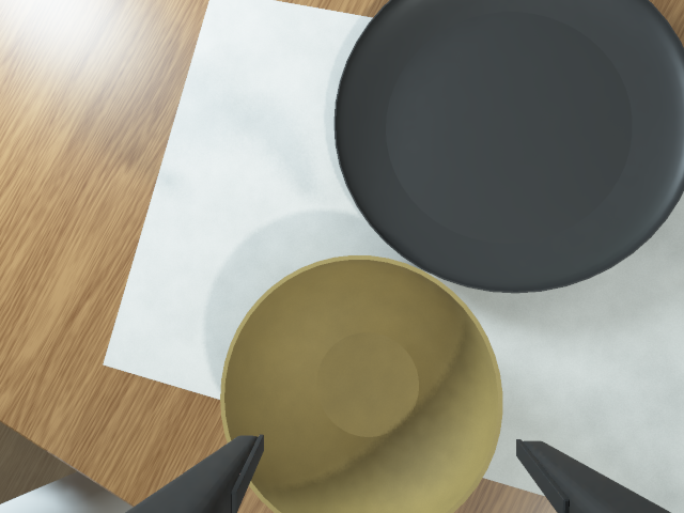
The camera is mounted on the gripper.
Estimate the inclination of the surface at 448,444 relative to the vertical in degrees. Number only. 41
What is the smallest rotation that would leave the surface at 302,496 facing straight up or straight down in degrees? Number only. 68
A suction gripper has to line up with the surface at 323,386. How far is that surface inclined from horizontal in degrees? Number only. 0
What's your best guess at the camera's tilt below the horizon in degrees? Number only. 80
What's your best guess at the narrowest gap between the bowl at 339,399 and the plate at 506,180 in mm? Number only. 19
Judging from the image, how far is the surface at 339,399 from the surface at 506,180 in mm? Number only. 185
